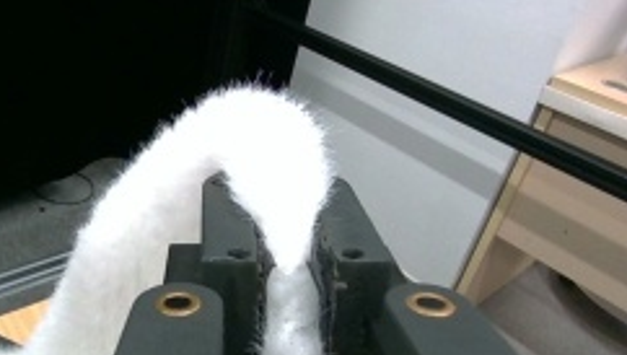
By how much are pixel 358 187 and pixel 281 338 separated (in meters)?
1.610

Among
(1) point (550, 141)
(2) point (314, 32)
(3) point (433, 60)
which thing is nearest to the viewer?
(1) point (550, 141)

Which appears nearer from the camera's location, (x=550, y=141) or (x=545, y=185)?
(x=550, y=141)

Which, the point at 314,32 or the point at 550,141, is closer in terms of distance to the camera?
the point at 550,141

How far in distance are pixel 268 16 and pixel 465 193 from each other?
65.4 centimetres

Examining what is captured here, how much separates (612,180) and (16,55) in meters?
1.311

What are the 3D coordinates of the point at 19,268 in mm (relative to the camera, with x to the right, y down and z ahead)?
(-801, 249, 1433)

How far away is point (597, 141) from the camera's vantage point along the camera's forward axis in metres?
1.252

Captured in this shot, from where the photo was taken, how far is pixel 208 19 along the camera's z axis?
1.714m

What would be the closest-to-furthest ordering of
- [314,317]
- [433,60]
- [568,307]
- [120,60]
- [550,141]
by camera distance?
[314,317]
[550,141]
[433,60]
[120,60]
[568,307]

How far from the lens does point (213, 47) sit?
1460 mm

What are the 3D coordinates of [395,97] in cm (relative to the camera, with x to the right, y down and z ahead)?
(20.7, -21.1, 153.4)

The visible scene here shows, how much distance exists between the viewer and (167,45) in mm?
1660

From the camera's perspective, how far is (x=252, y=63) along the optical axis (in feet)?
4.898

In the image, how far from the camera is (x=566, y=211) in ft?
4.452

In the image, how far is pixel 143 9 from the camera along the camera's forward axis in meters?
1.536

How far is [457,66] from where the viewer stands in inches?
54.40

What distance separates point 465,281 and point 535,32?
65.4 cm

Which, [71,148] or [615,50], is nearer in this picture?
[615,50]

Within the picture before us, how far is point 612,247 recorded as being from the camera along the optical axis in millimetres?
1316

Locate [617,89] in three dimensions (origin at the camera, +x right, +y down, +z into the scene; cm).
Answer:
(62.2, -18.3, 127.7)

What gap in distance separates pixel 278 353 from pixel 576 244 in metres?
1.412

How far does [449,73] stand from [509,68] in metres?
0.139
